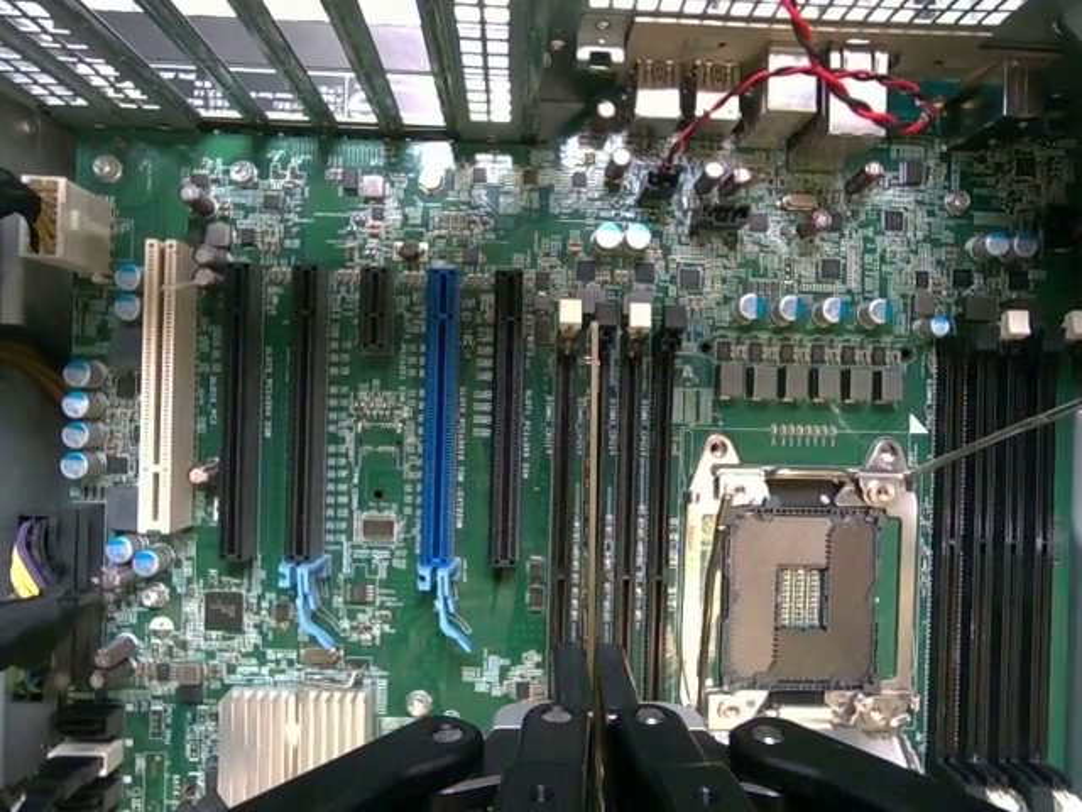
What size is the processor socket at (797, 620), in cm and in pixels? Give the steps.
Actual size ~ 5.8 cm
Endpoints: (796, 689), (801, 510)
Size in pixels = sqrt((801 - 796)**2 + (689 - 510)**2) = 179 px
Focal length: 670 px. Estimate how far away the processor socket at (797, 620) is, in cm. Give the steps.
Distance = focal length * actual size / size in pixels = 670 * 5.8 / 179 = 21.7 cm
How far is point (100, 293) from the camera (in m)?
0.207
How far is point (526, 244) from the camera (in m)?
0.214
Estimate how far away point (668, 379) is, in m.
0.212
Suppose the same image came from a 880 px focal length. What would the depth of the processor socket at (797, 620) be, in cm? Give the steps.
Distance = focal length * actual size / size in pixels = 880 * 5.8 / 179 = 28.5 cm
